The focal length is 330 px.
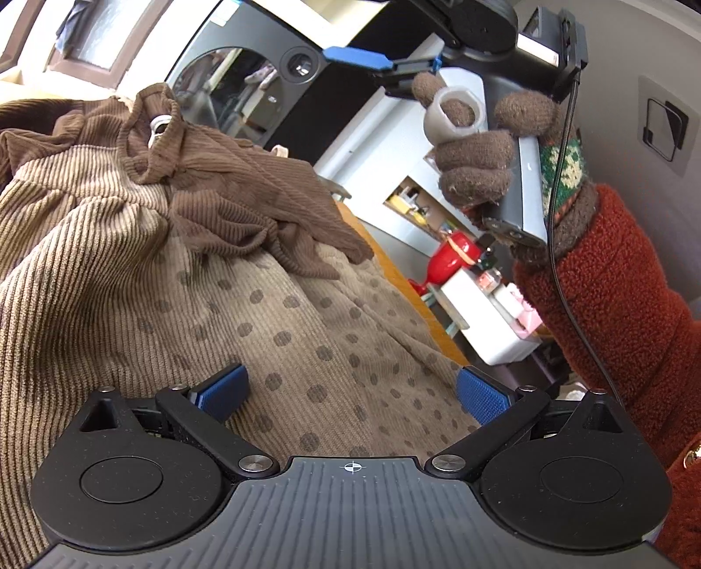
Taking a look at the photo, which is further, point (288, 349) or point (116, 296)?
point (288, 349)

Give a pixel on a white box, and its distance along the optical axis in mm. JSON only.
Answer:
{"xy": [482, 328], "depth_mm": 1707}

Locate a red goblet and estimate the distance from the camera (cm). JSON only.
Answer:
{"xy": [451, 258], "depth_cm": 193.0}

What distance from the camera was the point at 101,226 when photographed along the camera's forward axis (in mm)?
107

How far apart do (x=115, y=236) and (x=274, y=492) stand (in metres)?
0.120

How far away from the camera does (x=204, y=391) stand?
9.7 cm

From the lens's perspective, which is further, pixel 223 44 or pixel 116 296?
pixel 223 44

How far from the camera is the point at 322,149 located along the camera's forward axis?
5.322ft

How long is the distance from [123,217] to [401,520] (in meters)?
0.155

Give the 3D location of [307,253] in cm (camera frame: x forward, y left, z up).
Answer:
(23.7, 3.2, 2.7)

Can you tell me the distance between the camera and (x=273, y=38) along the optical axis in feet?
3.429

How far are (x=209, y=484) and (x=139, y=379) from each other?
75 millimetres

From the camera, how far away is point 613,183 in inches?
123.95

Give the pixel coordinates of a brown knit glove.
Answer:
(478, 162)

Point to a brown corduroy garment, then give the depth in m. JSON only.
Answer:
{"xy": [184, 272], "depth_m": 0.157}

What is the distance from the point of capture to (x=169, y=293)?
145 mm

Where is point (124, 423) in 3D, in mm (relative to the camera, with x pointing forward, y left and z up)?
(67, 60, -36)

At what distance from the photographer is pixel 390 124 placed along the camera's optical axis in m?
2.086

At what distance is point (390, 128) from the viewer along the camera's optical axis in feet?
6.946

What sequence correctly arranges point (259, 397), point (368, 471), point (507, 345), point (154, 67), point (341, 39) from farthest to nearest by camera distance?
point (507, 345)
point (341, 39)
point (154, 67)
point (259, 397)
point (368, 471)

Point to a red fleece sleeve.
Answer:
(614, 307)

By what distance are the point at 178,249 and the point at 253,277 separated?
0.152ft
